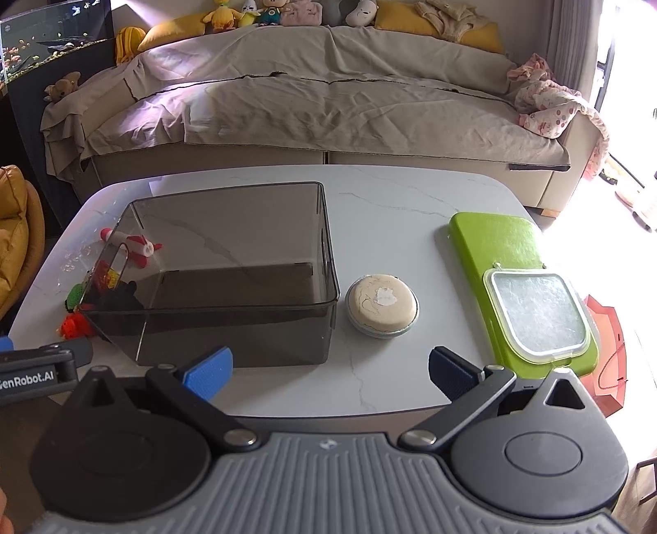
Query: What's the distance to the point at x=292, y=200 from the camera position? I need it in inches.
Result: 16.3 inches
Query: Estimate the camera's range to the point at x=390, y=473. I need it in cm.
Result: 4.7 centimeters
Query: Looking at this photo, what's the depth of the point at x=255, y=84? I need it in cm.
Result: 110.7 centimeters
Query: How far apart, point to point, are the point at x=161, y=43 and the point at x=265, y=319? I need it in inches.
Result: 70.5 inches
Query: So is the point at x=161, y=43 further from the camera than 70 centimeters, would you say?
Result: yes
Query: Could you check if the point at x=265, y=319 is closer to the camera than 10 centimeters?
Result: no
